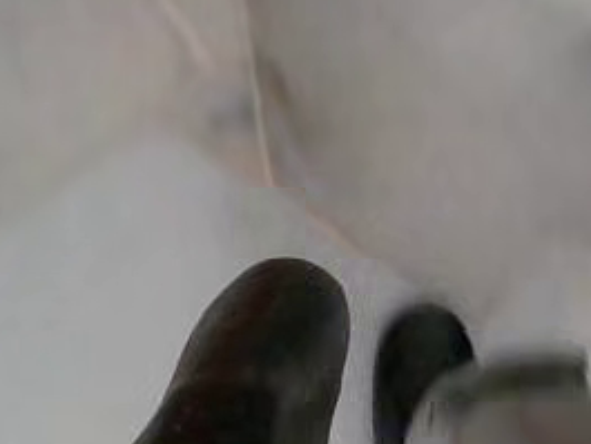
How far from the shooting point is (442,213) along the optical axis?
62.3 centimetres

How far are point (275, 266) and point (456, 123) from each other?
0.54 m

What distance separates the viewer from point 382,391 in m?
0.60

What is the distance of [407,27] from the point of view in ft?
2.07

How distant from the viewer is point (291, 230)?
2.058 ft

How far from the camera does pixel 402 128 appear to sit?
628mm

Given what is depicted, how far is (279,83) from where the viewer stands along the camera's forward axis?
63.3 cm

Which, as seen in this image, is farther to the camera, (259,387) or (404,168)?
(404,168)

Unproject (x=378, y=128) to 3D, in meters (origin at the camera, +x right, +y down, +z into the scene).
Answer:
(0.057, -0.063, 0.628)

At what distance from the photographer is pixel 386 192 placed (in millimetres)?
625

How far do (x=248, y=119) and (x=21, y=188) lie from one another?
0.15m

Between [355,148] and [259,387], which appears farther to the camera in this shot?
[355,148]

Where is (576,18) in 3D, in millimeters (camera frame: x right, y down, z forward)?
(195, -142, 626)

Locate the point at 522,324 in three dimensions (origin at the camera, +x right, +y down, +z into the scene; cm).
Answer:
(15.7, 7.1, 61.6)

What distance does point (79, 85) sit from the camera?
639 millimetres

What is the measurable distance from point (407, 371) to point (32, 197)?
27.0 centimetres

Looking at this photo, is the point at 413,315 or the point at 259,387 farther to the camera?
the point at 413,315

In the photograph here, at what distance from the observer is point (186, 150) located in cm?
63.3

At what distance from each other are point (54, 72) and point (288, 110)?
0.501ft

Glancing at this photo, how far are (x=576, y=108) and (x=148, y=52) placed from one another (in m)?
0.29

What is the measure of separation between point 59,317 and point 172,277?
7.8cm
